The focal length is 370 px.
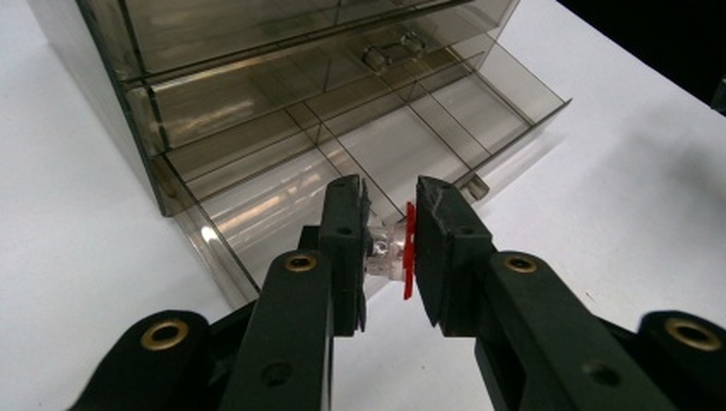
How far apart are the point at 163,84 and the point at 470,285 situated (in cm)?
10.4

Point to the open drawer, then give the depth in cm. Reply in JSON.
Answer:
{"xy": [360, 163], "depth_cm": 20.1}

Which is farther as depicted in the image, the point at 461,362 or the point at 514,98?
the point at 514,98

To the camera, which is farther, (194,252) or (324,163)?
(324,163)

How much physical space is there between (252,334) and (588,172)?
25.9 cm

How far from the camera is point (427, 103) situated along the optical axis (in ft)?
0.789

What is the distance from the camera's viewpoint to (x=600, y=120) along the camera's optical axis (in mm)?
283

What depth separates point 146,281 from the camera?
0.480ft

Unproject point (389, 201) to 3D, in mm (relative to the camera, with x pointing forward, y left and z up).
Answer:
(178, -13, 2)

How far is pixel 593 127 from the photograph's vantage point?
0.905 ft

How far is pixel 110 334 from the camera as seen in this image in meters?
0.134

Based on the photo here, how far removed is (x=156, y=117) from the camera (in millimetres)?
118

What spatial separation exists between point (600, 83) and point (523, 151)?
14.1cm

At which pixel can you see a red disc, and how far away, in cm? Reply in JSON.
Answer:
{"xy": [410, 252], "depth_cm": 9.6}

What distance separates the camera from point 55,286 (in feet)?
0.452

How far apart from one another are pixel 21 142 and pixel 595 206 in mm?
306

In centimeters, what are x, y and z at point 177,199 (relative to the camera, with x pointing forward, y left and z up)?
(15.0, 7.5, 0.3)

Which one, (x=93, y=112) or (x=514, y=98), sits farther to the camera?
(x=514, y=98)

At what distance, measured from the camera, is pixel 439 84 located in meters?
0.246
